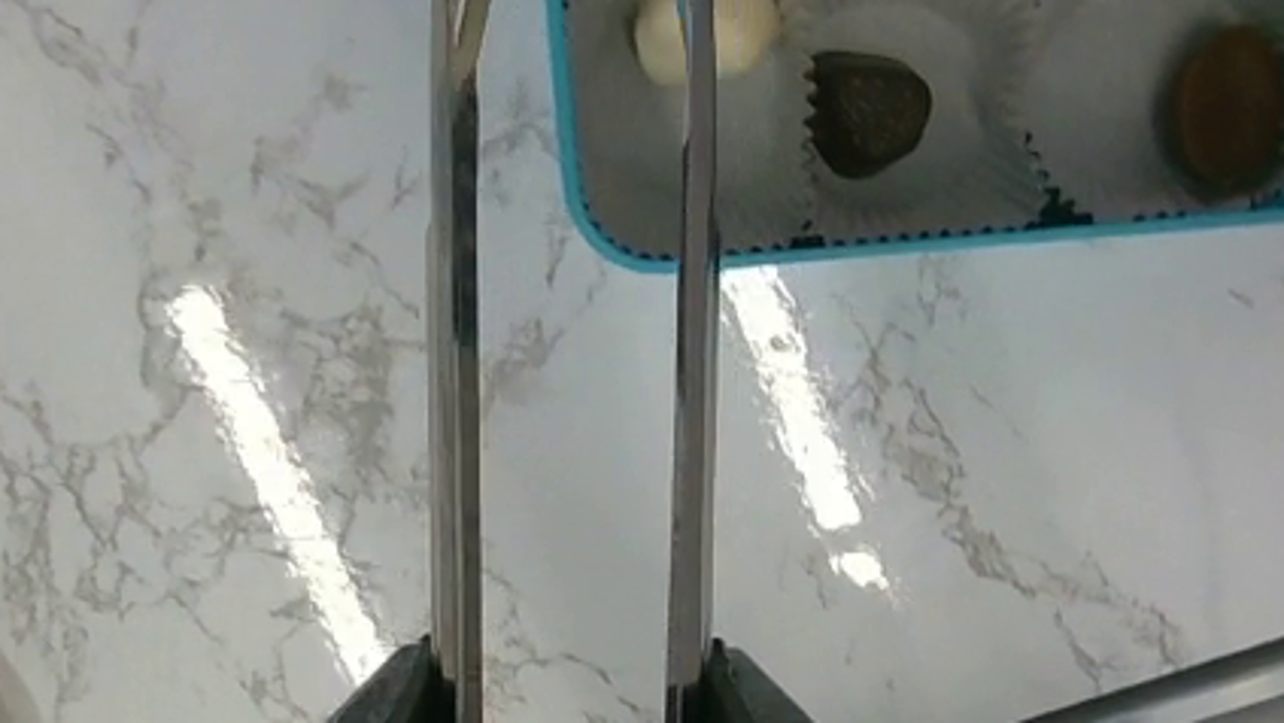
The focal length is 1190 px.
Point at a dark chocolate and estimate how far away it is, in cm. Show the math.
Location: (869, 101)
Edge pixels: (811, 115), (930, 115)
Span in the image = 930 - 811 = 119 px
Physical span ~ 2.9 cm
Depth = focal length * physical span / span in the image = 1190 * 2.9 / 119 = 29.0 cm
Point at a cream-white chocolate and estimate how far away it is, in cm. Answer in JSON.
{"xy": [748, 10], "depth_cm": 27.7}
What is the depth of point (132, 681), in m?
0.37
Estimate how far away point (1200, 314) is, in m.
0.32
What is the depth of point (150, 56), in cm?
30.9
